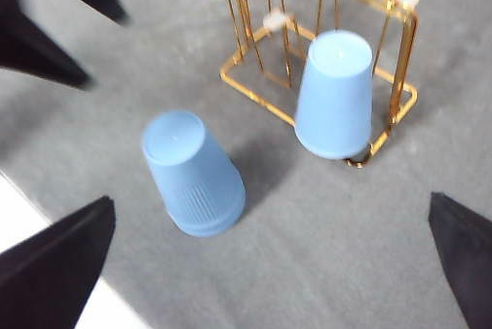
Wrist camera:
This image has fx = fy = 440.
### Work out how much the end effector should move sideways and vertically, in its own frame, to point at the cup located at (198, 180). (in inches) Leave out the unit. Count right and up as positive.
(-2.6, -5.2)

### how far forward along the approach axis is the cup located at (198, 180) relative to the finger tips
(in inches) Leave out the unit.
9.2

